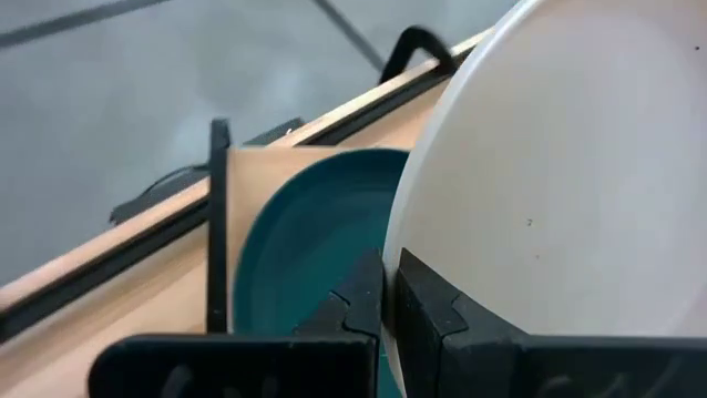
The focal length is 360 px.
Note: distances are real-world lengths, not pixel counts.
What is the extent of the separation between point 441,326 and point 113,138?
4.619ft

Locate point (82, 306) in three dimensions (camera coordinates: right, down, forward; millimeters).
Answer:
(-249, 99, 327)

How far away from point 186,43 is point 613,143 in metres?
1.610

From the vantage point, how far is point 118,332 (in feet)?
1.070

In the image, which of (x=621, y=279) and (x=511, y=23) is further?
(x=621, y=279)

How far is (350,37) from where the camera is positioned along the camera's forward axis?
1.640 meters

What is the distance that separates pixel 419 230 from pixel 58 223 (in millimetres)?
1293

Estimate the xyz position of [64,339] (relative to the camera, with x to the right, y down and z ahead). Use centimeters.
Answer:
(-25.5, 12.5, 31.5)

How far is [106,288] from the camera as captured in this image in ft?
1.105

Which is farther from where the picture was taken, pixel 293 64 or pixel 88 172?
pixel 293 64

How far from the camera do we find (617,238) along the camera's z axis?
0.135 meters

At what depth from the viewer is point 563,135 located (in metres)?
0.116

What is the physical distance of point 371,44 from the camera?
1650 millimetres

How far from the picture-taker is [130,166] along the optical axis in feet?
3.811

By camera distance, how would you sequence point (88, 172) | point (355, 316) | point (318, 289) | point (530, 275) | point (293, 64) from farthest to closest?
1. point (293, 64)
2. point (88, 172)
3. point (318, 289)
4. point (530, 275)
5. point (355, 316)

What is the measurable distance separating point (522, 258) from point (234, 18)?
171.8 cm

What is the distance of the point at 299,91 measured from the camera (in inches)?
57.10

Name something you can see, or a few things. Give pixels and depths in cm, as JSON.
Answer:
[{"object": "white plate", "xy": [564, 189], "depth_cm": 12.3}]
